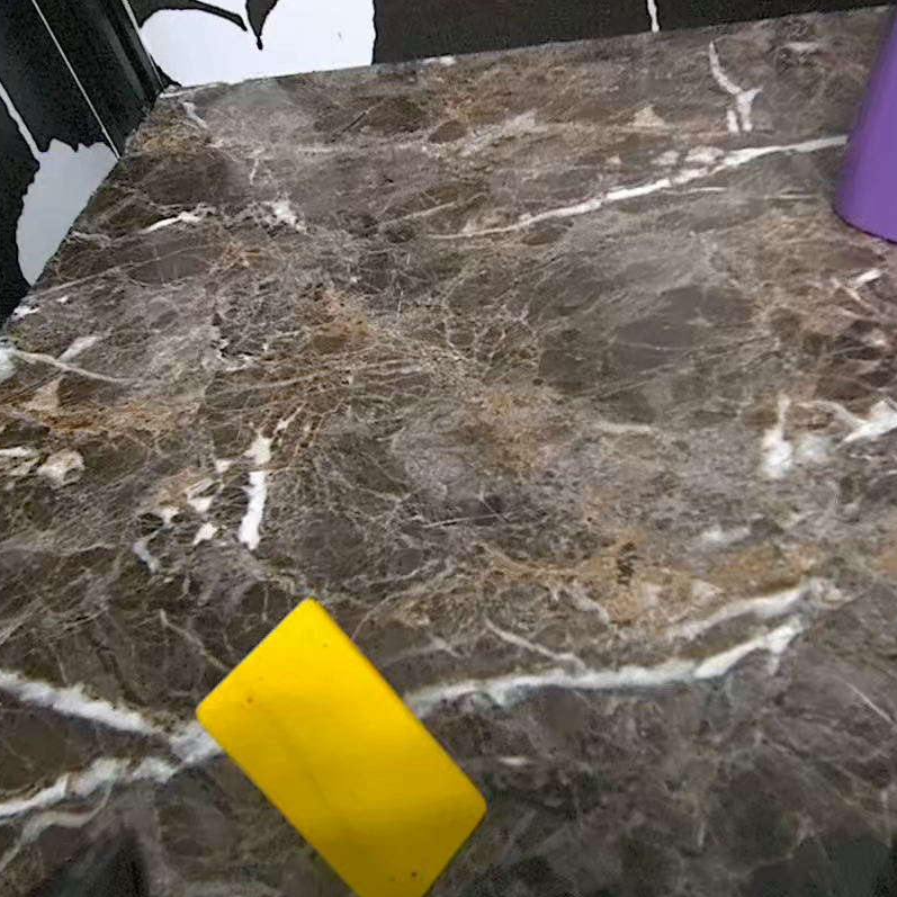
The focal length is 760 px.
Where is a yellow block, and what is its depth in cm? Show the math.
Position in the image: (304, 714)
Edges: (250, 654), (445, 866)
Span in the image = √((445 − 250)² + (866 − 654)²) = 288 px
True span ≈ 5.7 cm
Distance from the camera = focal length × true span / span in the image = 760 × 5.7 / 288 = 15.0 cm
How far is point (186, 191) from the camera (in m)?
0.342
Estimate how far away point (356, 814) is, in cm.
14.7
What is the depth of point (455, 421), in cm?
22.9
